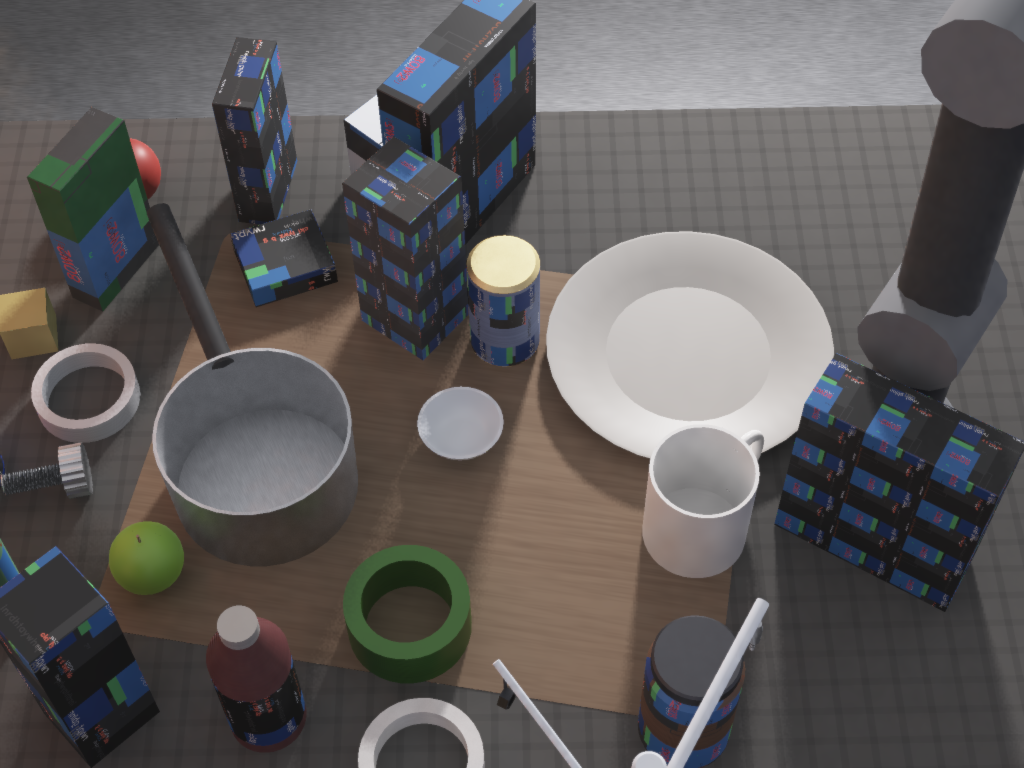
Camera distance of the pot @ (251, 438)? Round it.
1.5 meters
Give me the direct distance from the box @ (255, 130) to the pot @ (251, 438). Round it.
0.3 meters
How far away does the spot at (502, 427) sit from the point where this was shot? Round it.
1.5 meters
Between the spot at (759, 309) and the spot at (502, 427), what's the distance? Round it.
0.3 meters
